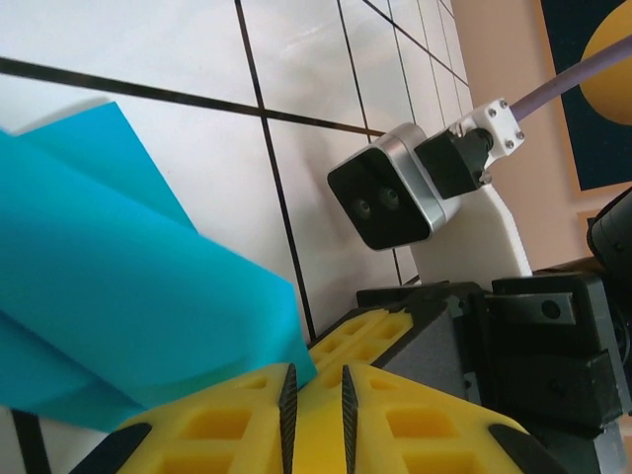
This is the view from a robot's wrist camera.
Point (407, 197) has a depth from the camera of 14 cm.
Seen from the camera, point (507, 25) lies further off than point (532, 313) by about 46 cm.
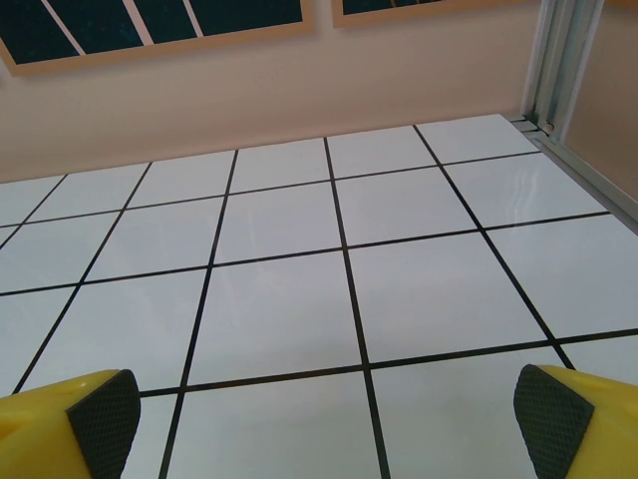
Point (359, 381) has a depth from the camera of 20 cm.
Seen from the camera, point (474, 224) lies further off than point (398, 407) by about 10 cm.
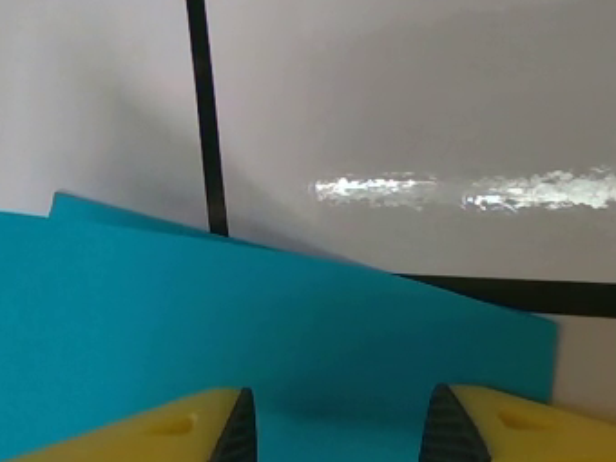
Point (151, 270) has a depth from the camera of 12 cm.
